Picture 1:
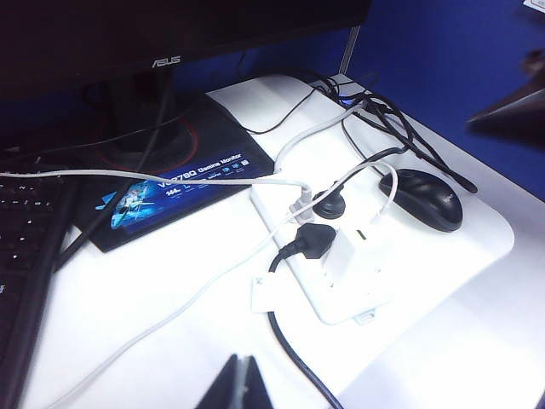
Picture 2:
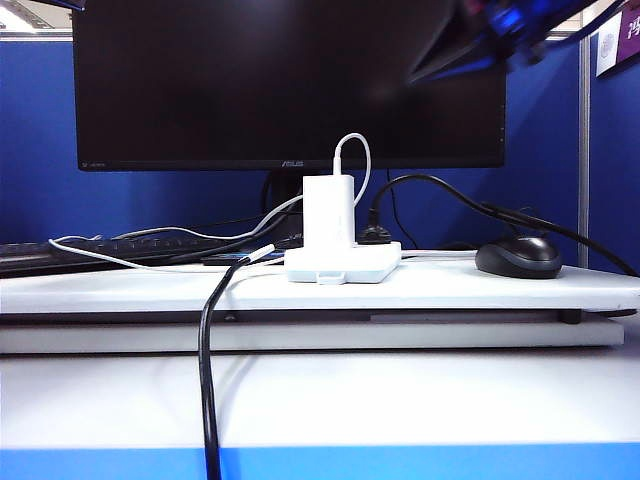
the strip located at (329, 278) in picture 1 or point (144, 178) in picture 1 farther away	Point (144, 178) in picture 1
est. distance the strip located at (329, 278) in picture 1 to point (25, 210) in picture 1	31 centimetres
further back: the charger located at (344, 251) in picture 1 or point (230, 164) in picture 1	Point (230, 164) in picture 1
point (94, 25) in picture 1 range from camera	32 centimetres
